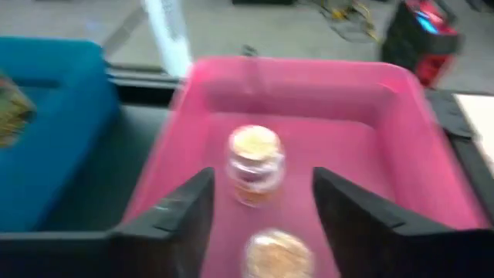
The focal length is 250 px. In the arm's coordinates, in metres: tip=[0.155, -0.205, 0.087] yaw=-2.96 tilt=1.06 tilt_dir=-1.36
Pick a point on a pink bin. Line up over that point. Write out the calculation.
Pink bin: at (347, 114)
Going straight down, the gripper lands at: (268, 250)
Error right in the picture ≈ 0.086 m
Error up in the picture ≈ 0.124 m
Picture right, in the arm's axes = (cos(yaw), sin(yaw)) = (cos(-2.96), sin(-2.96)) = (-0.984, -0.181)
Picture up, in the arm's axes = (-sin(yaw), cos(yaw)) = (0.181, -0.984)
Move = error right × picture right + error up × picture up = 0.086 × (-0.984, -0.181) + 0.124 × (0.181, -0.984) = (-0.062, -0.138) m
New position = tip + move = (0.155, -0.205) + (-0.062, -0.138) = (0.093, -0.343) m
Distance to move = √((-0.062)² + (-0.138)²) = 0.151 m
Lined up before the move (within 0.02 m)? 0.151 ≥ 0.02, so no
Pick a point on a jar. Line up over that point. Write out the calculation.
Jar: at (256, 159)
Going straight down, the gripper lands at: (268, 250)
Error right in the picture ≈ -0.006 m
Error up in the picture ≈ 0.041 m
Picture right, in the arm's axes = (cos(yaw), sin(yaw)) = (cos(-2.96), sin(-2.96)) = (-0.984, -0.181)
Picture up, in the arm's axes = (-sin(yaw), cos(yaw)) = (0.181, -0.984)
Move = error right × picture right + error up × picture up = -0.006 × (-0.984, -0.181) + 0.041 × (0.181, -0.984) = (0.013, -0.039) m
New position = tip + move = (0.155, -0.205) + (0.013, -0.039) = (0.168, -0.244) m
Distance to move = √(0.013² + (-0.039)²) = 0.041 m
Lined up before the move (within 0.02 m)? 0.041 ≥ 0.02, so no
